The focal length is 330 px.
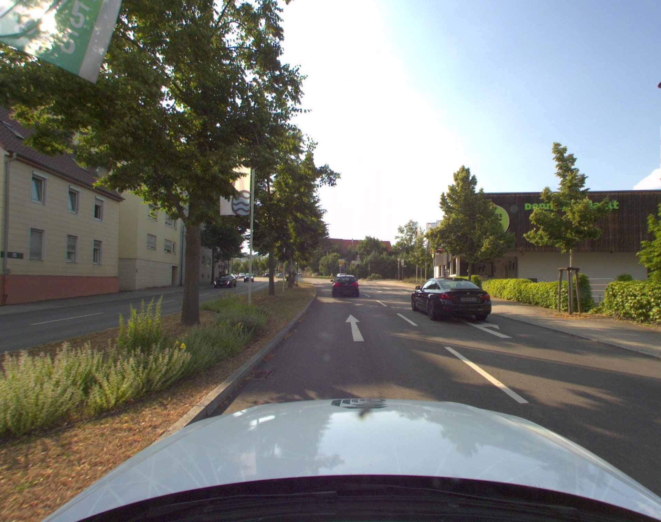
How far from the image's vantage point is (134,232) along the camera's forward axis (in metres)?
28.7

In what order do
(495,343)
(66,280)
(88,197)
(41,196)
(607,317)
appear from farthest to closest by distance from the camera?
(88,197)
(66,280)
(41,196)
(607,317)
(495,343)

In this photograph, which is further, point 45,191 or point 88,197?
point 88,197

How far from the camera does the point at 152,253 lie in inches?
1249

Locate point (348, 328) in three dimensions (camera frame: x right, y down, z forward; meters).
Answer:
(0.55, 1.87, 9.27)

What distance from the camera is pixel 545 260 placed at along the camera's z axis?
32638 millimetres

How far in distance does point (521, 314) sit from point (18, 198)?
23.0 m

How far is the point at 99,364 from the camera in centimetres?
445

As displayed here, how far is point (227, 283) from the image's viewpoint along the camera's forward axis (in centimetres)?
3732

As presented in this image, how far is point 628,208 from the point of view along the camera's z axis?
91.5 feet

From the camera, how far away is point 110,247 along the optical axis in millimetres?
24806

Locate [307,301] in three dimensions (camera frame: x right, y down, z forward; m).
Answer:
(-1.11, 2.06, 17.01)

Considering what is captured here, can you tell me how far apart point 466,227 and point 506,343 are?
688 inches

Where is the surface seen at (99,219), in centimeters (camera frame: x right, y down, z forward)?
(-1538, -271, 2382)

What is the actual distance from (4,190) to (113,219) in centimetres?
871

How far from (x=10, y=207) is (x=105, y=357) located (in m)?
17.5

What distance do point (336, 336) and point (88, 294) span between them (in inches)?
820

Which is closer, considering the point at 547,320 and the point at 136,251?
the point at 547,320

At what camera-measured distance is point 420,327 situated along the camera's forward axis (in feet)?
29.9

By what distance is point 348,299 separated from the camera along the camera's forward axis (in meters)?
20.9

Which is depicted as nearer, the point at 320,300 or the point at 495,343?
the point at 495,343

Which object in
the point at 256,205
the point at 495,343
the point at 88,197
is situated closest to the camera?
the point at 495,343

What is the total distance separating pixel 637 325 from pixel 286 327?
9.43 metres
